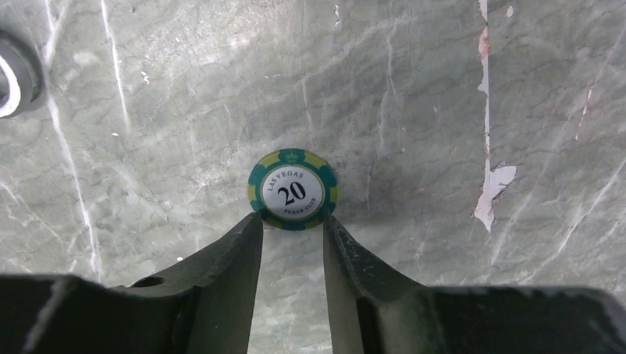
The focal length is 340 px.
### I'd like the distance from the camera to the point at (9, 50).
roughly 12 centimeters

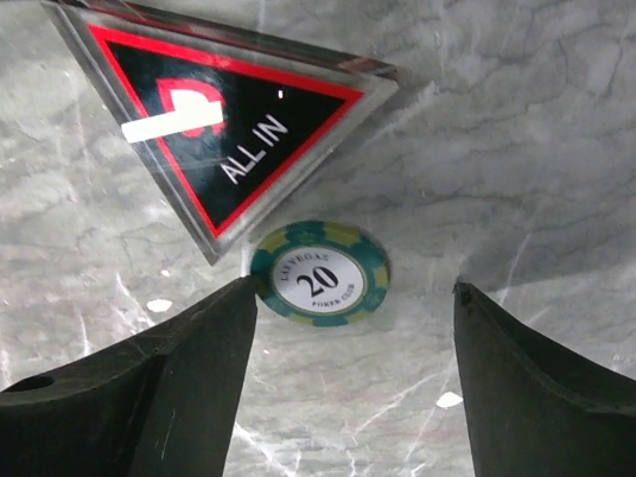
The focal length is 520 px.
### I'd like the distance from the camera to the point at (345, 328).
roughly 17 centimeters

